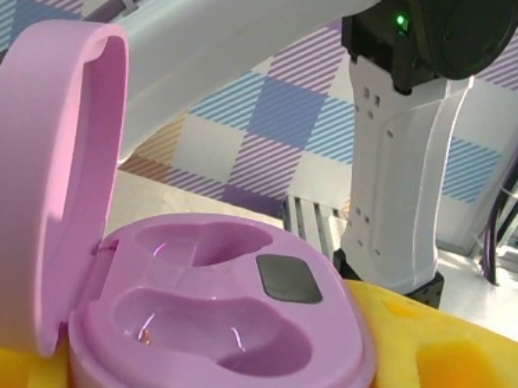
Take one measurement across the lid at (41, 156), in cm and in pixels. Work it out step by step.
Real span ≈ 3.7 cm
Endpoints: (14, 348), (61, 21)
Apparent span = √((61 - 14)² + (348 - 21)²) = 330 px
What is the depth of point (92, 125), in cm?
9.8
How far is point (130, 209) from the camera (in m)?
0.65
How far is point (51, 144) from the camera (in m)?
0.06
